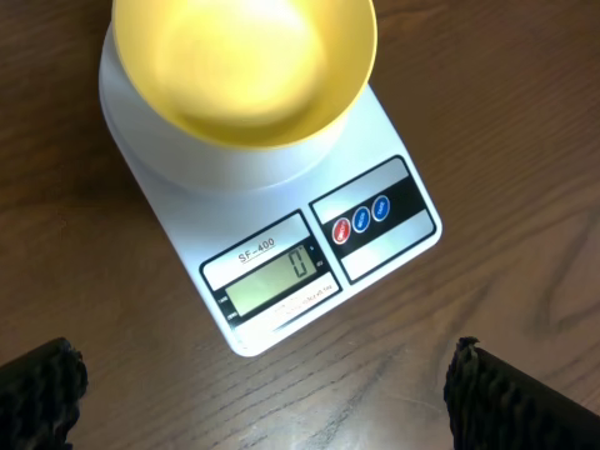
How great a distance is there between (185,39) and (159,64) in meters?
0.022

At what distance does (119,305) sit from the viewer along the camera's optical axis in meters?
0.230

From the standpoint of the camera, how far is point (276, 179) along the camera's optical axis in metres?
0.224

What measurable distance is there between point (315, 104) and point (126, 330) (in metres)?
0.167

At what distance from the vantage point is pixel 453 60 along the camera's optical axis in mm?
299

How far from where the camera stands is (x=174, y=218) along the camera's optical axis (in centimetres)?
22.1

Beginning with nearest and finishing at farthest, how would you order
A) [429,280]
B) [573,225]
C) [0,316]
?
1. [0,316]
2. [429,280]
3. [573,225]

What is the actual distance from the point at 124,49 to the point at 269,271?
134 millimetres

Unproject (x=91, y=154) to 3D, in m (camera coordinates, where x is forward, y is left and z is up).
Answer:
(0.237, 0.126, 0.043)

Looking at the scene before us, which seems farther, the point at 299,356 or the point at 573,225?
the point at 573,225

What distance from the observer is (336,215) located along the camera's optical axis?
0.801 ft

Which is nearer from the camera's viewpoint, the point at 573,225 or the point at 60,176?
the point at 60,176

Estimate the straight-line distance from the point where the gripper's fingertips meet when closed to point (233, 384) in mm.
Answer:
160

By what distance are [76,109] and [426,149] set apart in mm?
229

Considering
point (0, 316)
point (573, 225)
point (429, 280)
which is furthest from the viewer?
point (573, 225)

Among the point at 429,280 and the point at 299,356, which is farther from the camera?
the point at 429,280

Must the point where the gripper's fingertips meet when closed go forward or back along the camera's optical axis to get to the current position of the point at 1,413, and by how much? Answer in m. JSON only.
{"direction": "back", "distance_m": 0.027}

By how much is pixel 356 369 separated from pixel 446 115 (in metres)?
0.183

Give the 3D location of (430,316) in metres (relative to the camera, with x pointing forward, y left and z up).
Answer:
(0.271, -0.084, -0.060)

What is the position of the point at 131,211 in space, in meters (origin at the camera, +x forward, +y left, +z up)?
(0.238, 0.102, 0.008)

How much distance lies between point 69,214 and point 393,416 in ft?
0.766

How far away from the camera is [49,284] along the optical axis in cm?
22.3

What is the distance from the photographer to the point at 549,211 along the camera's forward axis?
300mm

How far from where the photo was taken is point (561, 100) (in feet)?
1.031

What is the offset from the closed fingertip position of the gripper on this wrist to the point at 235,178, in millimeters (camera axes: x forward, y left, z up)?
(122, 27, 59)

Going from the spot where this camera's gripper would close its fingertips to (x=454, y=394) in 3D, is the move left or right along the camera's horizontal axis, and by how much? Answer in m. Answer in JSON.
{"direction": "right", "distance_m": 0.046}

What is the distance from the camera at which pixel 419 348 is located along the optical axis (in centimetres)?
26.7
